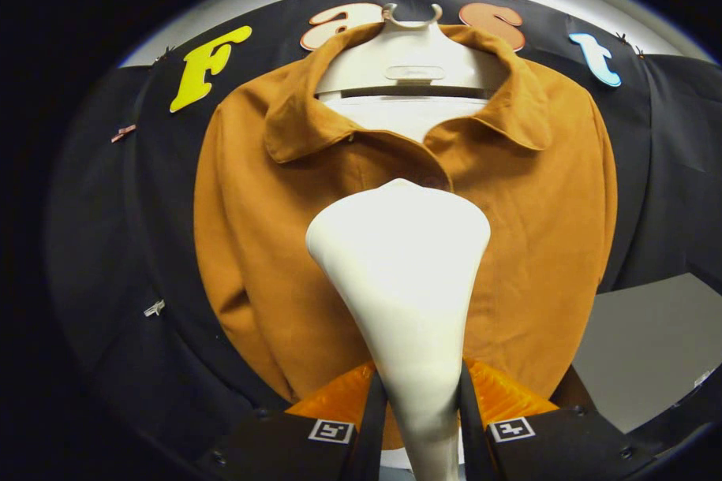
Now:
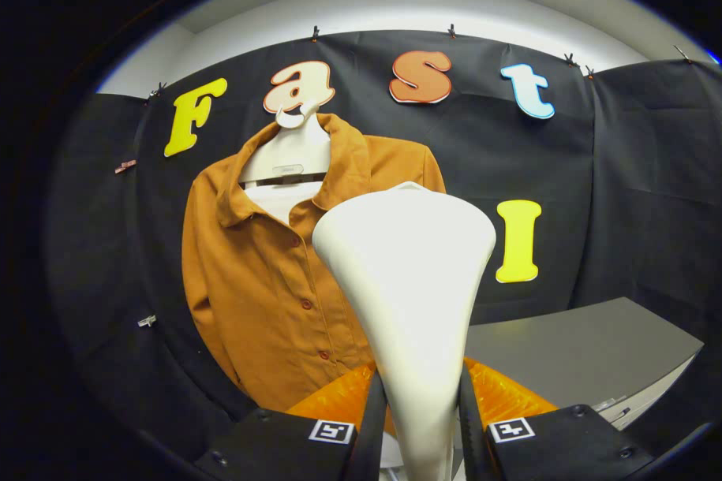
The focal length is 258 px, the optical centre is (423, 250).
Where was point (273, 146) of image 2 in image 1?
[373, 47]
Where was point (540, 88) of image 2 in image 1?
[606, 58]
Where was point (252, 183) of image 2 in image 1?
[334, 94]
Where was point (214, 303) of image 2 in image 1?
[258, 300]
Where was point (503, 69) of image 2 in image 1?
[570, 35]
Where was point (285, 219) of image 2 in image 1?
[420, 143]
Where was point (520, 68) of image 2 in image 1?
[585, 37]
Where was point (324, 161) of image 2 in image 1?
[472, 71]
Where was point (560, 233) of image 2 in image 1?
[624, 202]
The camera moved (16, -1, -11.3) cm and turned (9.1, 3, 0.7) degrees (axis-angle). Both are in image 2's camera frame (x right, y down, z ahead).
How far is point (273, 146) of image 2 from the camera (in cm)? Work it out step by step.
Same point in image 1: (373, 47)
Lens distortion: too large to triangulate
Estimated depth ≈ 28.9 cm
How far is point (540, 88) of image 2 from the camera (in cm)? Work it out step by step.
Same point in image 1: (606, 58)
Lens distortion: too large to triangulate
Estimated depth ≈ 70.0 cm
